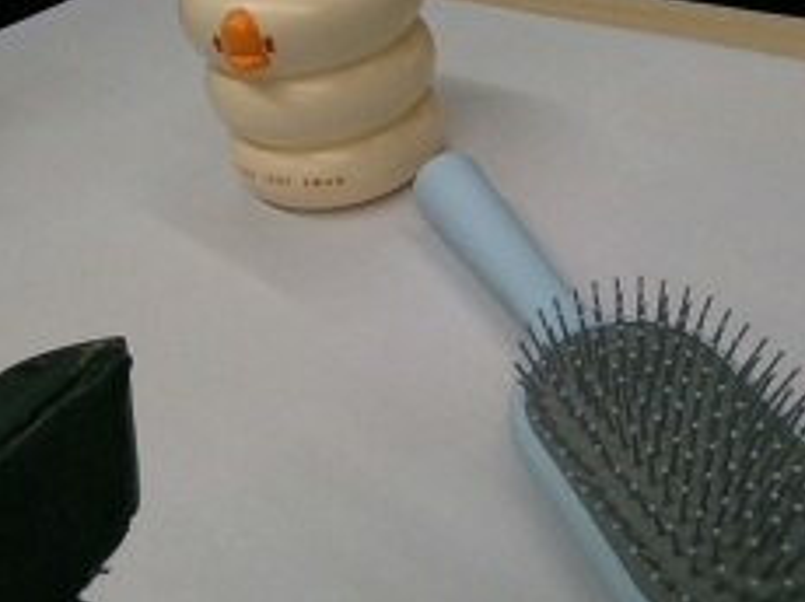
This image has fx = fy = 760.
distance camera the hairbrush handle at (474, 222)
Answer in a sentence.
The estimated depth of the hairbrush handle at (474, 222) from the camera is 0.288 m.

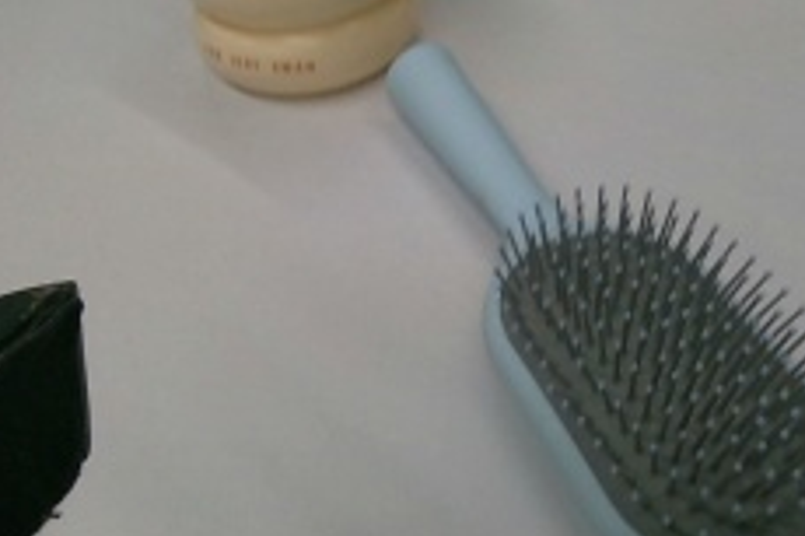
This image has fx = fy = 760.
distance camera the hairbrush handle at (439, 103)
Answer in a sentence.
The estimated depth of the hairbrush handle at (439, 103) from the camera is 0.285 m.

